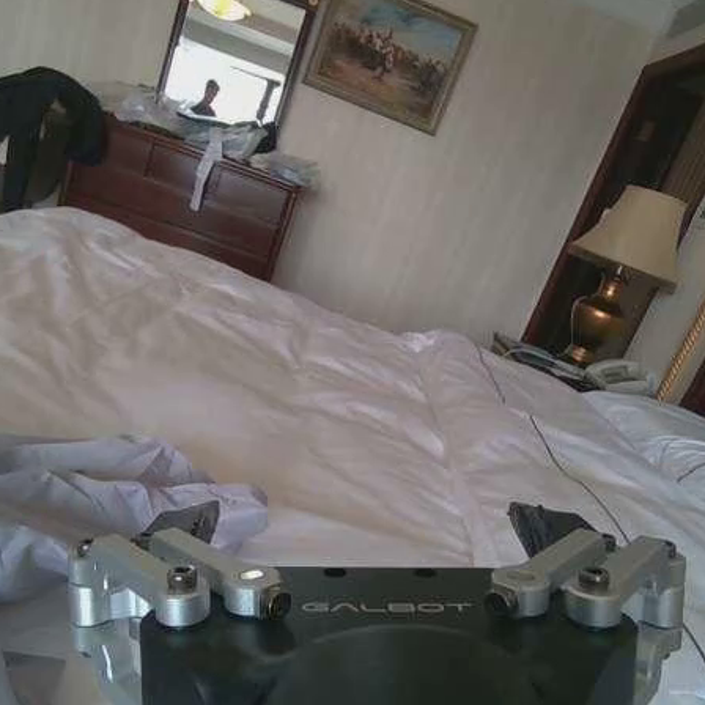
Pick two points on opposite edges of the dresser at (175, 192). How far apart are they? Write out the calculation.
True size ~ 100.7 cm
Edges: (100, 164), (286, 234)
Size in pixels = sqrt((286 - 100)**2 + (234 - 164)**2) = 199 px
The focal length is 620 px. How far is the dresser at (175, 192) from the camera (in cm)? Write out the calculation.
Distance = focal length * true size / size in pixels = 620 * 100.7 / 199 = 313.7 cm
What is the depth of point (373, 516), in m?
0.710
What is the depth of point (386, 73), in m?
3.427
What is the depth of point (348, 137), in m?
3.541
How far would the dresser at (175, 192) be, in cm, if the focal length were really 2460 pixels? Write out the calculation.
Distance = focal length * true size / size in pixels = 2460 * 100.7 / 199 = 1244.8 cm
